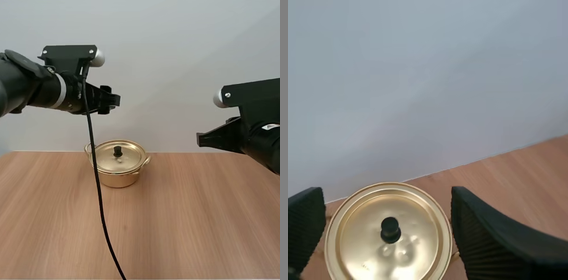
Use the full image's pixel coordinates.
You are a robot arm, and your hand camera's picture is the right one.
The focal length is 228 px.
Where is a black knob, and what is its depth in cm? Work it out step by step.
Position in the image: (389, 229)
Opposite edges: (391, 216), (391, 243)
Size in pixels = 243 - 216 = 27 px
Real size ≈ 3.5 cm
Distance from the camera = focal length · real size / size in pixels = 228 · 3.5 / 27 = 29.6 cm
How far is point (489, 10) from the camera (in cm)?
28.3
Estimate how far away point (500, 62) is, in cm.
34.5
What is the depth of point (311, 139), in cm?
31.0
